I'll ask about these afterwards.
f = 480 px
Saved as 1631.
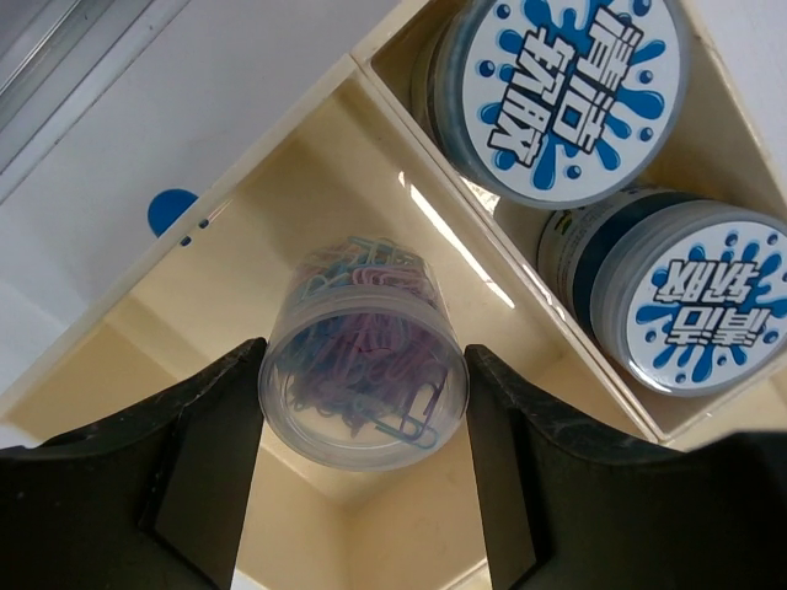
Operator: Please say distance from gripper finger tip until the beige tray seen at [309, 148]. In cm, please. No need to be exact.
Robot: Distance is 9 centimeters.
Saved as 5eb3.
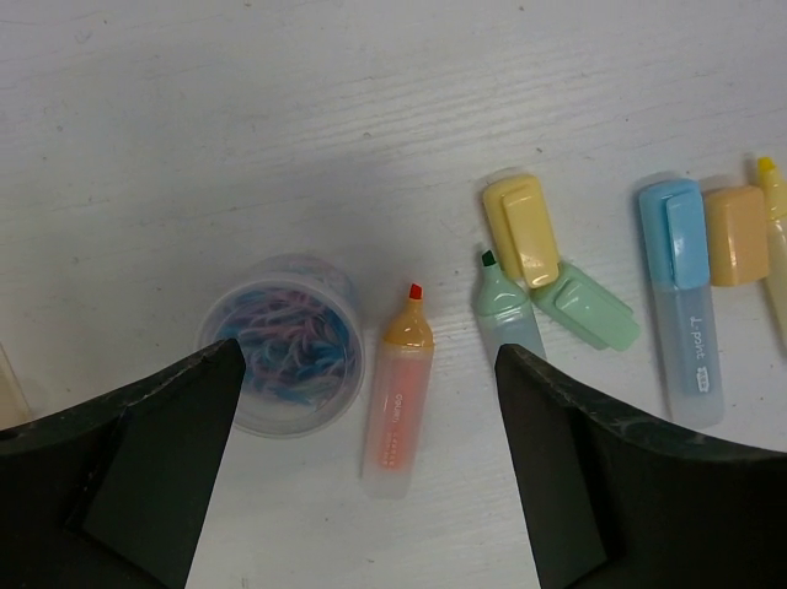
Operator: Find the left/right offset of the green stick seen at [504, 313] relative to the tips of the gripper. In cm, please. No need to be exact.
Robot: Close to 6 centimeters to the right.
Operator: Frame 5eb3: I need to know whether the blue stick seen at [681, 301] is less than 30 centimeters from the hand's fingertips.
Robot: Yes
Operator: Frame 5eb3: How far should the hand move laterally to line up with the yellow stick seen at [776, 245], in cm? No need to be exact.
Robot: About 17 centimeters to the right.
